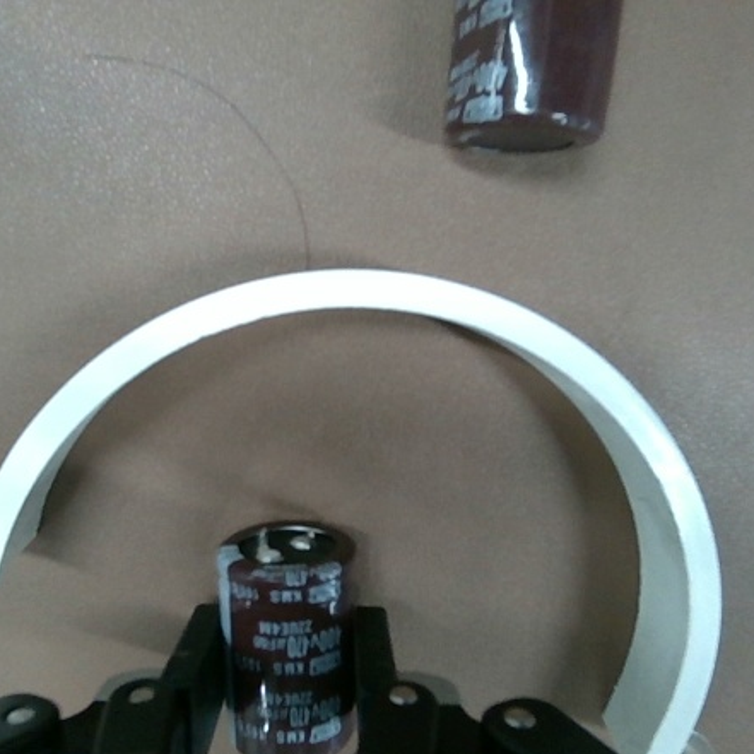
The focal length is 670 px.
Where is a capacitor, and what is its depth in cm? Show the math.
Position in the image: (284, 640)
Endpoints: (227, 645), (352, 643)
Apparent size = sqrt((352 - 227)**2 + (645 - 643)**2) = 125 px
Physical size ~ 2.7 cm
Depth = focal length * physical size / apparent size = 670 * 2.7 / 125 = 14.5 cm
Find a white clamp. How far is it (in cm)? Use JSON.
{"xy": [344, 294], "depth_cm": 12.8}
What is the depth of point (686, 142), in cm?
14.3
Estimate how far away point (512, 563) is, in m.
0.163
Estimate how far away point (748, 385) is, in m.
0.155
